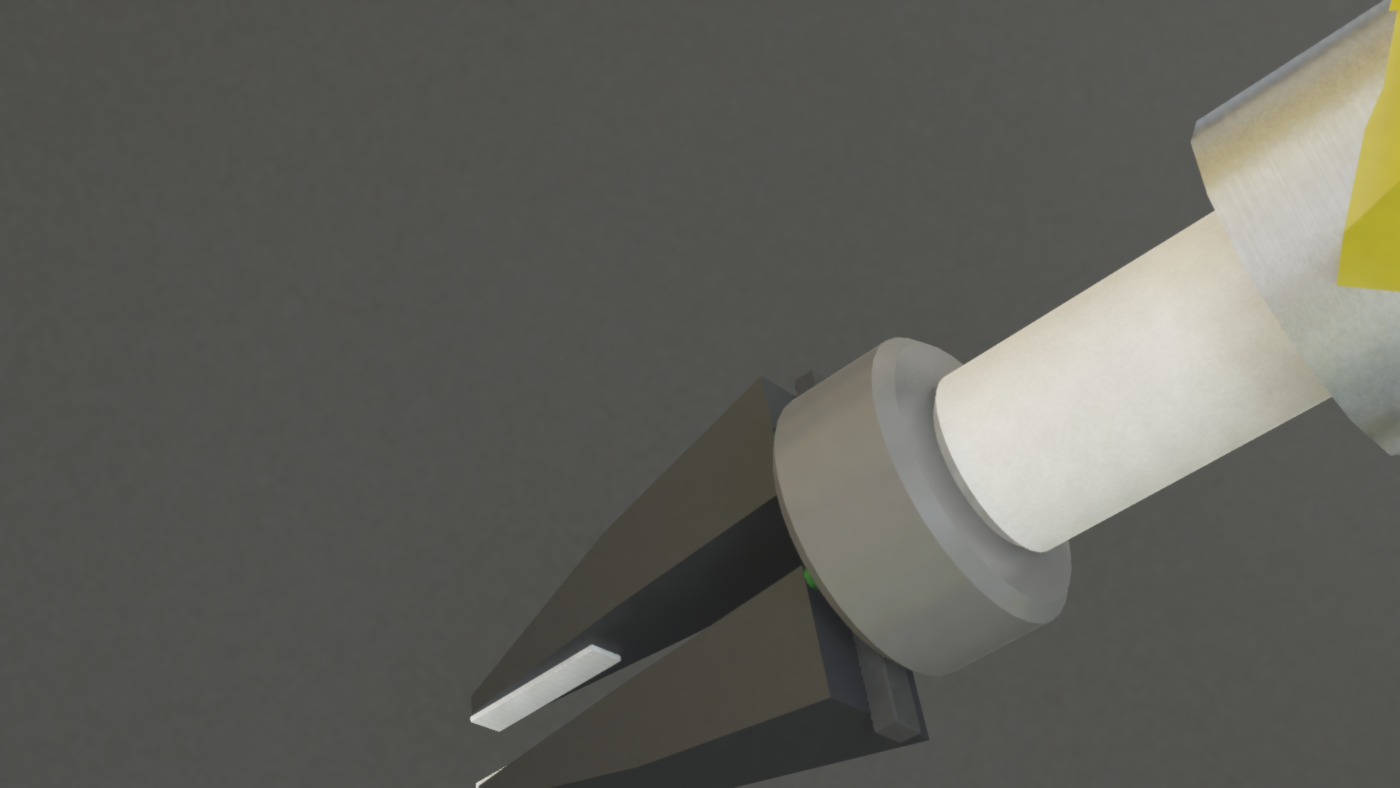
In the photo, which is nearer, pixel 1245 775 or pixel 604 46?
pixel 1245 775

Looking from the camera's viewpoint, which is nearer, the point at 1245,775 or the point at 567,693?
the point at 567,693

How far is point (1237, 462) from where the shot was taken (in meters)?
0.622

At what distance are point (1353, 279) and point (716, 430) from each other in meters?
0.152

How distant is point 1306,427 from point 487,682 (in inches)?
12.94

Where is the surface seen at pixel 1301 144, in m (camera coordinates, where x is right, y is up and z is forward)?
(0.101, 0.042, 0.304)

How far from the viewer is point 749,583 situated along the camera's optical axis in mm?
410

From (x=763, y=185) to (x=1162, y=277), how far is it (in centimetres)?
35.8

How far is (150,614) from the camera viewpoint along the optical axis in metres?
0.599

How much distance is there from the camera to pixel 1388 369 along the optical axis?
0.302m

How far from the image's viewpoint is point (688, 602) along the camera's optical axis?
1.353 ft

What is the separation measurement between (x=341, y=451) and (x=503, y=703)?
8.47 inches

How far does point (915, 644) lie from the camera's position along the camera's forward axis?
35.6cm

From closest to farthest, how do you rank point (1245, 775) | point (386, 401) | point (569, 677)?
1. point (569, 677)
2. point (1245, 775)
3. point (386, 401)

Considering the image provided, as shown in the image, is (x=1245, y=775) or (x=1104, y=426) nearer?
(x=1104, y=426)

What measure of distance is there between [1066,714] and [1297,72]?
0.307 meters

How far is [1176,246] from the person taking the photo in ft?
1.101

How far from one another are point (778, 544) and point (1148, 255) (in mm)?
106

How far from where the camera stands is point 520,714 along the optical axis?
44.0cm

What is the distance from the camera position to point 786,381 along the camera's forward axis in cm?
63.9

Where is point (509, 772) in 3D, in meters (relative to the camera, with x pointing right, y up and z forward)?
(-0.044, -0.088, 0.420)

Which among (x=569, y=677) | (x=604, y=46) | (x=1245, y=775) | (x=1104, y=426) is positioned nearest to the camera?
(x=1104, y=426)

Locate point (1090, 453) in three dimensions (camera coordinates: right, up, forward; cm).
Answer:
(7.3, -1.1, 33.9)
